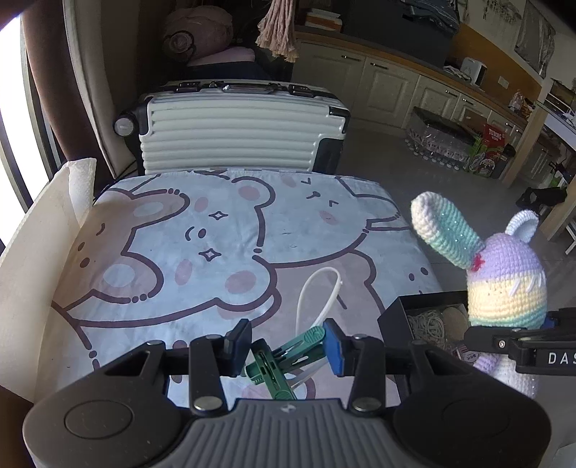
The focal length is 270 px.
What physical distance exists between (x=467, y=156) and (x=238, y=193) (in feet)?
4.85

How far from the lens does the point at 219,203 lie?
1.680 feet

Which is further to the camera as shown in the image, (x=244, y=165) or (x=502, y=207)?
(x=502, y=207)

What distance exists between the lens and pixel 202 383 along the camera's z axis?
0.225 ft

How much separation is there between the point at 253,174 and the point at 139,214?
263 millimetres

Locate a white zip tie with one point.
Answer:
(316, 298)

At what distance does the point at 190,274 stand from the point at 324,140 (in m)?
0.42

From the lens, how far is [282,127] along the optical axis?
0.53 metres

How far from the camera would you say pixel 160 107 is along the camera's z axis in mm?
431

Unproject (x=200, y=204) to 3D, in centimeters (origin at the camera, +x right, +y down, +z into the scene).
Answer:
(-17.0, -11.3, 50.3)

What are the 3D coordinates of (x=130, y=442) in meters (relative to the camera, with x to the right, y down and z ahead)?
(-0.034, 0.039, 0.041)

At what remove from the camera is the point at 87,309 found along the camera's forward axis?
0.33m

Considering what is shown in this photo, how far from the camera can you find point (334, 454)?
0.144ft

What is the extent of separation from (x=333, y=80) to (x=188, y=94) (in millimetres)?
986

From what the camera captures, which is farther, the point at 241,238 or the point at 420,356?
the point at 241,238

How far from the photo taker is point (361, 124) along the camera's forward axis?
135.6 cm

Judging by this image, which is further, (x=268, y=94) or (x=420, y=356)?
(x=268, y=94)

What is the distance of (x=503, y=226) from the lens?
1052 millimetres
